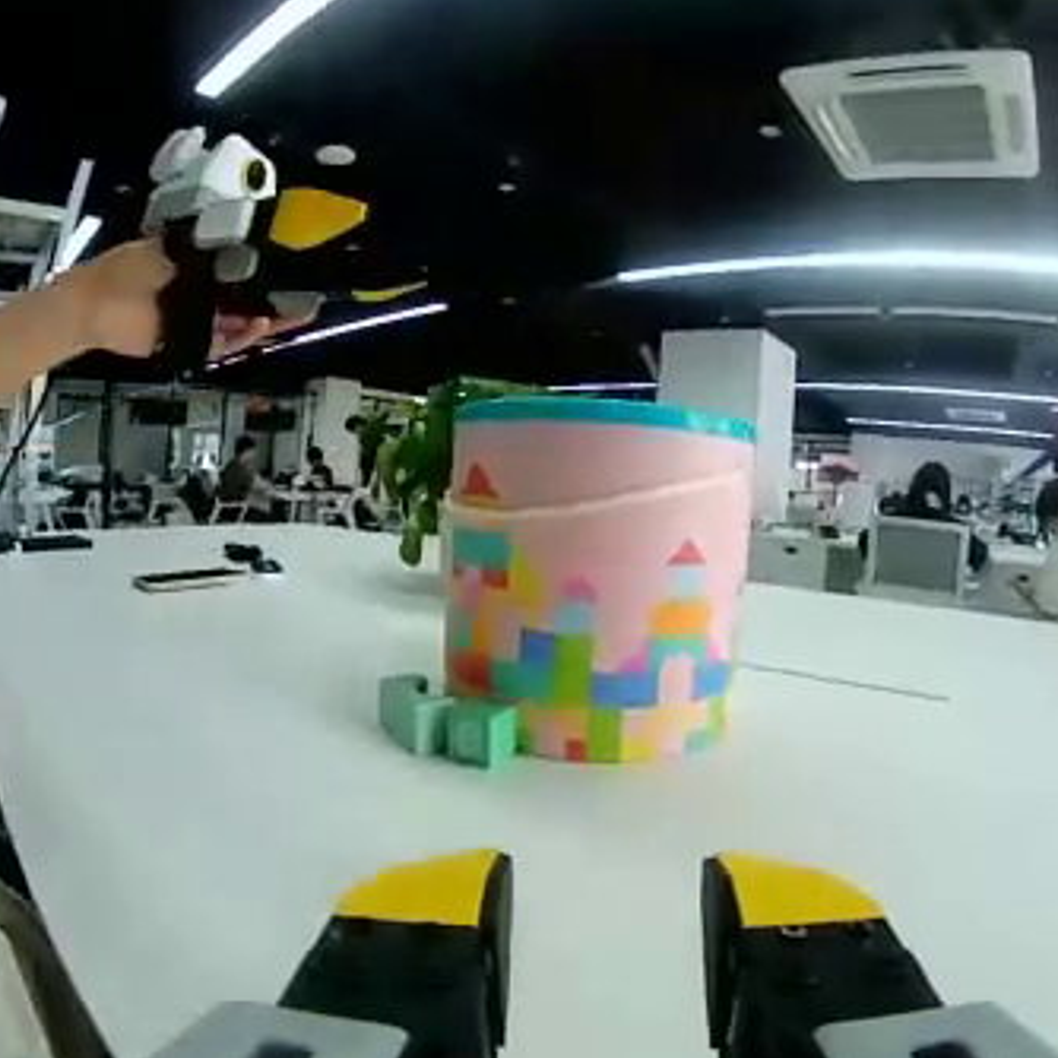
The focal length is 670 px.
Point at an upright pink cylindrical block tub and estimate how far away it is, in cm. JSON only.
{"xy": [597, 578], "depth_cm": 35.7}
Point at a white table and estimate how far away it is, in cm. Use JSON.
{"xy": [1037, 799], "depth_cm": 29.9}
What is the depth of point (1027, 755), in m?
0.368
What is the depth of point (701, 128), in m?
2.629
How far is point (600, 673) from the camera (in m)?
0.362
